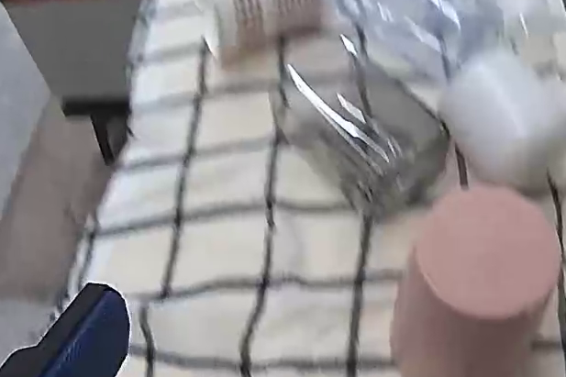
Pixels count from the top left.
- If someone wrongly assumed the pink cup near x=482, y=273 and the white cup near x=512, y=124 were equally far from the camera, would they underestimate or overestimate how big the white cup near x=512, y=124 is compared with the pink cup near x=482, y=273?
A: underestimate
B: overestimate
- A
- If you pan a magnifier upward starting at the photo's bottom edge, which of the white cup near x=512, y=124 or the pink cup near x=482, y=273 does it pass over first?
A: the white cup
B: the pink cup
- B
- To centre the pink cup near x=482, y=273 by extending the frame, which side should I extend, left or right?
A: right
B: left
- A
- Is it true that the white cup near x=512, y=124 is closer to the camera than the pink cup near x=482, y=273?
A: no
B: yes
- A
